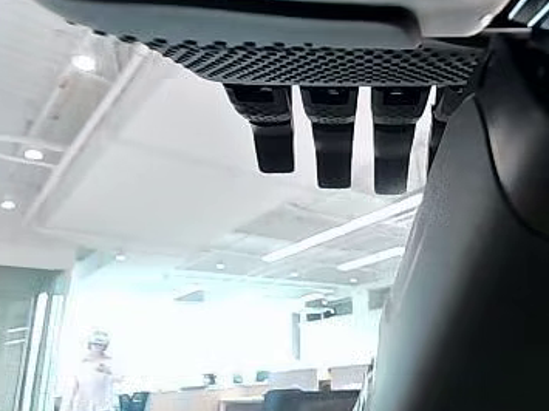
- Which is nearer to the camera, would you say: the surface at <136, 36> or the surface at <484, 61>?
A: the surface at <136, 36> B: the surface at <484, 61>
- B
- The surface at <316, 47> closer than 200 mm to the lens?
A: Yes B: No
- A
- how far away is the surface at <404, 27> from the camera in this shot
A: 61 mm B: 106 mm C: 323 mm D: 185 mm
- A
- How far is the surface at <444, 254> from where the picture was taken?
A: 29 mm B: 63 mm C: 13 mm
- B
